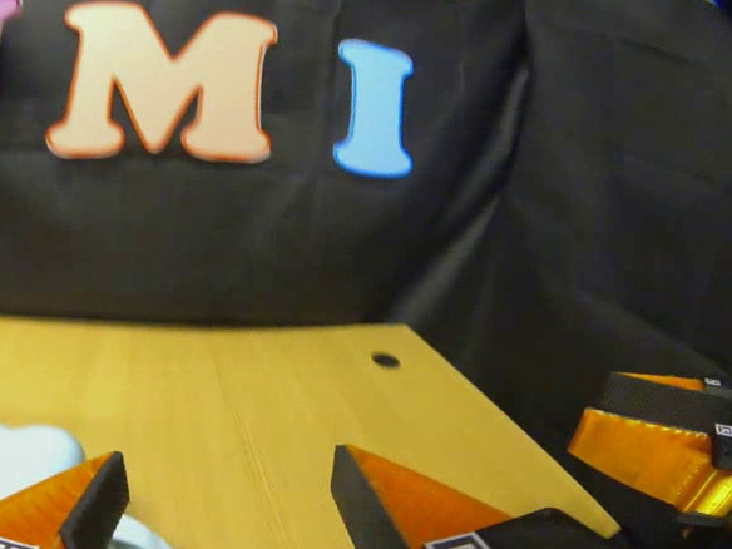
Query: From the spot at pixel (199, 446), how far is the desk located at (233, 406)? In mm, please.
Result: Roughly 96 millimetres in a straight line.
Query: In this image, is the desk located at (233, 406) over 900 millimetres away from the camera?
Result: no
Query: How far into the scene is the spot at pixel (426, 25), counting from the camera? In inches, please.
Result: It's 26.7 inches away.
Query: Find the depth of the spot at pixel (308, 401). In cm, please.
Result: Somewhere near 54.2 centimetres.
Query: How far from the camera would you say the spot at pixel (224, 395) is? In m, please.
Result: The spot at pixel (224, 395) sits about 0.501 metres away.
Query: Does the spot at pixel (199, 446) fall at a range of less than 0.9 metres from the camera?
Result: yes
